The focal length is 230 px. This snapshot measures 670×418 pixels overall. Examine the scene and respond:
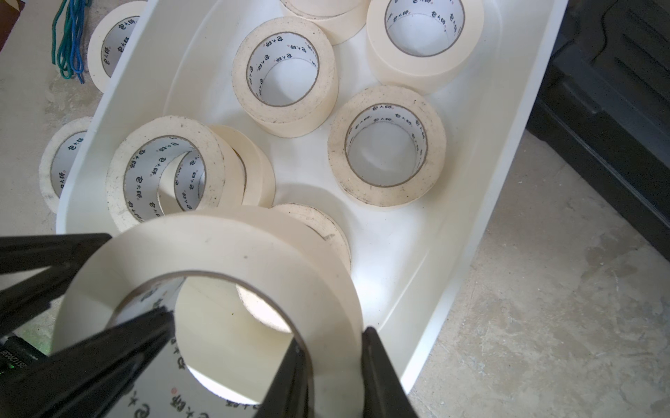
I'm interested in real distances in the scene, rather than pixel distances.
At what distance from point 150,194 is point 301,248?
0.24 meters

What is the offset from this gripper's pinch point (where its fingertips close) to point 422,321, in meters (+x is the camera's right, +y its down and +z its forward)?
(0.065, 0.027, 0.077)

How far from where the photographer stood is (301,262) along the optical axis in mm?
75

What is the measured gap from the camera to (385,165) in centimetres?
26.7

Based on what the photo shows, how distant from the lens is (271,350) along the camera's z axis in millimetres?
224

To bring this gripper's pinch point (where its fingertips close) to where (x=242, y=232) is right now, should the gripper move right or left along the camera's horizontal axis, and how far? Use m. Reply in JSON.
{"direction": "left", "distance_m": 0.030}

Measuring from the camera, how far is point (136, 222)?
0.21 m

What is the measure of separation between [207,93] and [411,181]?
25.7 centimetres

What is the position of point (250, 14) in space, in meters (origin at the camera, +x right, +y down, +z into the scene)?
(-0.103, -0.226, 0.292)

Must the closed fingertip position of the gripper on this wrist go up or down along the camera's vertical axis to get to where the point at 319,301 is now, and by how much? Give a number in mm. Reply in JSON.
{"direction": "up", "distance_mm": 23}

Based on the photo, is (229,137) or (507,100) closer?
(507,100)

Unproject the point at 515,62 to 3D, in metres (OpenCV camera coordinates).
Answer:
(0.157, -0.117, 0.202)

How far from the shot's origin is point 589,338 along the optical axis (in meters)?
0.23

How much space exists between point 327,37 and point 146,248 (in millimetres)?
257

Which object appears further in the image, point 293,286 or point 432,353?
point 432,353

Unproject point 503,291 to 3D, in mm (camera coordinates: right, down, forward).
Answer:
(179, 81, 246)

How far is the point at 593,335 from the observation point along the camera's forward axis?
0.23 m

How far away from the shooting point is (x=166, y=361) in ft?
0.36

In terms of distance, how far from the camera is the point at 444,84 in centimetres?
26.2

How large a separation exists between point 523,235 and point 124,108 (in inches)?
16.26

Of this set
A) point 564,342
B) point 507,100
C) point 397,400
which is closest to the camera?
point 397,400

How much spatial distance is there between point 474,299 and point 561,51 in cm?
22.0

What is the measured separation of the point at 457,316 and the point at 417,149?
17.2 cm

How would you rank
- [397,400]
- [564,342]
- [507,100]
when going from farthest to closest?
[564,342], [507,100], [397,400]

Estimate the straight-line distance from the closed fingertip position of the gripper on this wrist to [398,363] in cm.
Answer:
11.0

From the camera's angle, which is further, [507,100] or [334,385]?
[507,100]

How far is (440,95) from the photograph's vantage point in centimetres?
26.9
